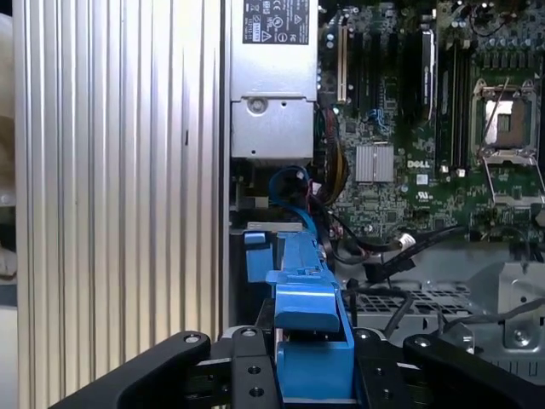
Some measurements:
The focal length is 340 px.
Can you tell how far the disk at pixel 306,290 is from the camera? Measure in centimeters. ~11.7cm.
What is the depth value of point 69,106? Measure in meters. ~0.418m.
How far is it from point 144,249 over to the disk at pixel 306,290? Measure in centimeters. ~35.4cm.
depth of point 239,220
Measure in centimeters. ~29.2cm.
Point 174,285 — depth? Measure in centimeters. ~42.6cm.
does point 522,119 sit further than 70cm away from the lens Nope.
